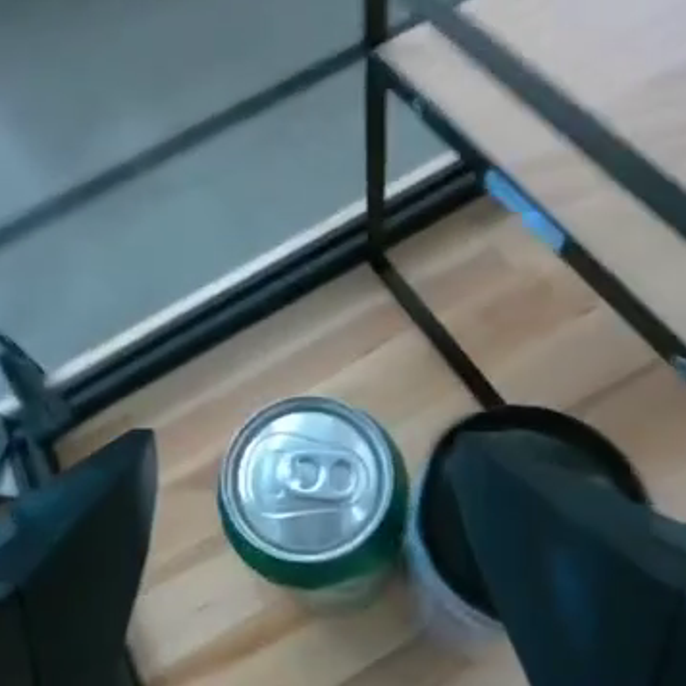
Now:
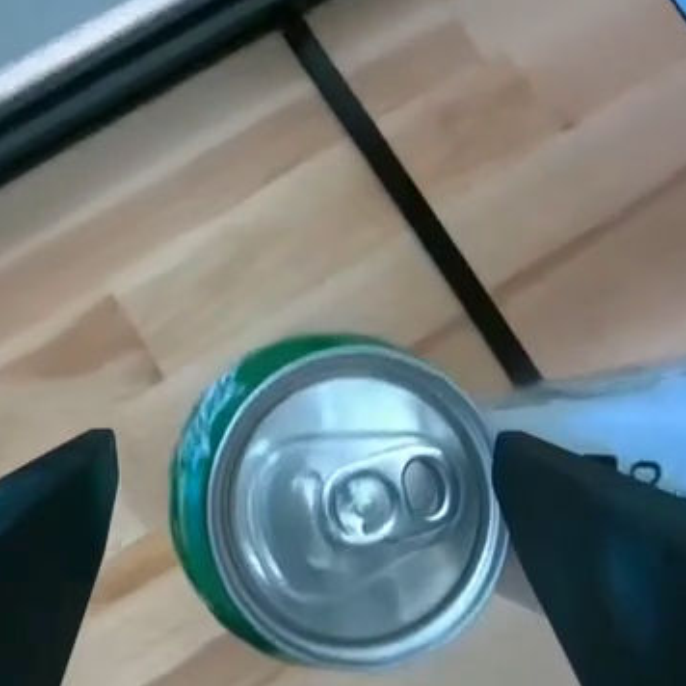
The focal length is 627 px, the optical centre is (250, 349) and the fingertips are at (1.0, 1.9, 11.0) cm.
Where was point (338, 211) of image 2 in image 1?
[409, 374]
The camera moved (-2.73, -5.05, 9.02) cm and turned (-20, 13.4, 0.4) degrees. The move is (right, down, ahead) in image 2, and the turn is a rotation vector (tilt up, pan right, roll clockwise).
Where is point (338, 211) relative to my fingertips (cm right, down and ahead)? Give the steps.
Same point in image 1: (409, 374)
Lens distortion: small
With the camera's turn undone = (409, 374) rotated by (20, -13.4, -0.4) degrees = (261, 150)
Disparity in x = 261 − 338 = -77 px
Pixels from centre = 261 − 250 = 11 px
Depth = (focal length × move right − pixels from centre × move ahead) / disparity = (627 × (-2.73) − 11 × 9.02) / (-77) = (-1711.71 − 99.22) / (-77) = -1810.93 / (-77) = 23.5 cm
Right of the camera = (x − centre x) × depth / focal length = (338 − 250) × 23.5 / 627 = 3.3 cm
Down from the camera = (y − centre y) × depth / focal length = (211 − 349) × 23.5 / 627 = -5.2 cm
Offset = (right, down, depth) − fingertips = (3.3, -5.2, 23.5) − (1.0, 1.9, 11.0) = (2.3, -7.1, 12.5) cm
Between the fingers? no
